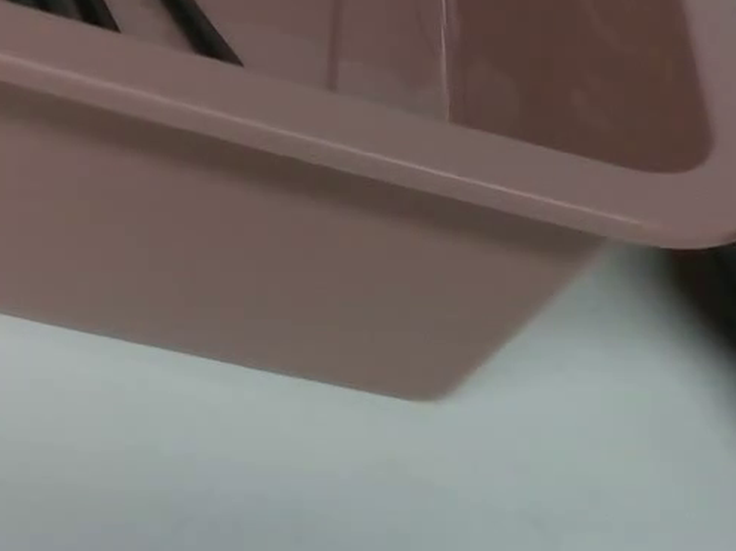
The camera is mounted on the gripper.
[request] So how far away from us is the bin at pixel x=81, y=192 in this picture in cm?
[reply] about 23.2 centimeters
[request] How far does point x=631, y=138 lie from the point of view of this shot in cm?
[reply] about 27.1 centimeters
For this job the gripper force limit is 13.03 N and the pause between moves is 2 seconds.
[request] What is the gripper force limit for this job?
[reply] The gripper force limit is 13.03 N.
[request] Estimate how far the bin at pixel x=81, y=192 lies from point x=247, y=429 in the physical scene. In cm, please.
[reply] about 6.6 centimeters
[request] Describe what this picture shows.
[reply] A close view shows part of a dusty pink plastic container with a rounded rim above a pale surface, with a few dark, narrow items visible inside it at the top left and a blurry dark shape at the right edge.
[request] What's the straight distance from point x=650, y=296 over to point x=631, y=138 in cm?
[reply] about 8.8 centimeters
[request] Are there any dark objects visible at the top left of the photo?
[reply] Yes, there are some dark, narrow objects at the top left.
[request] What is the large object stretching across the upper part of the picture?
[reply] It is a pinkish-brown plastic tray or bin with a rounded rim.
